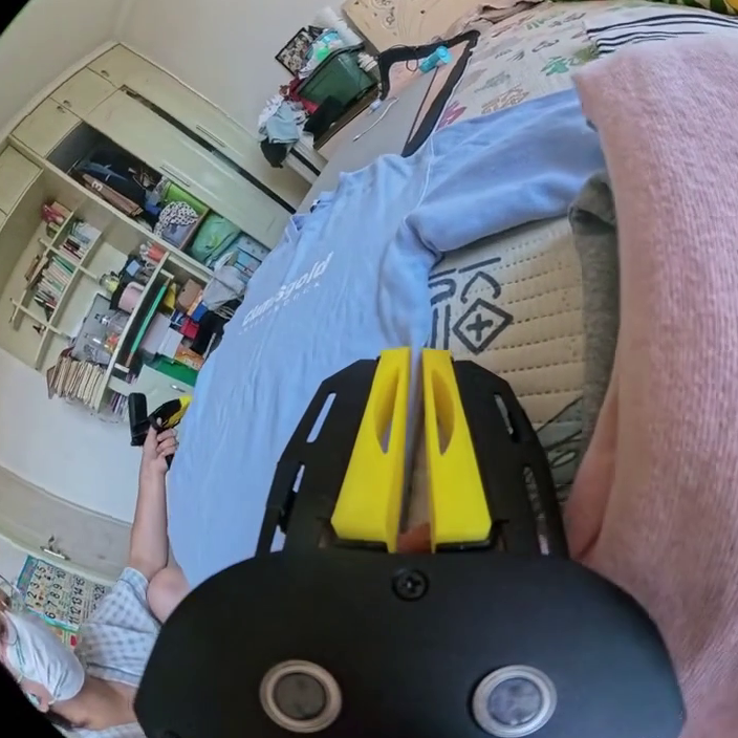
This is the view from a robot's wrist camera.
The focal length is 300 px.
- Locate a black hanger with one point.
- I don't see the black hanger anywhere in the frame.
- how far away is the blue long sleeve at (330,287) from the camera in this shot
I need it in centimeters.
- Its depth is about 36.0 cm.
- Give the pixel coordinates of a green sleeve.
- I don't see a green sleeve.
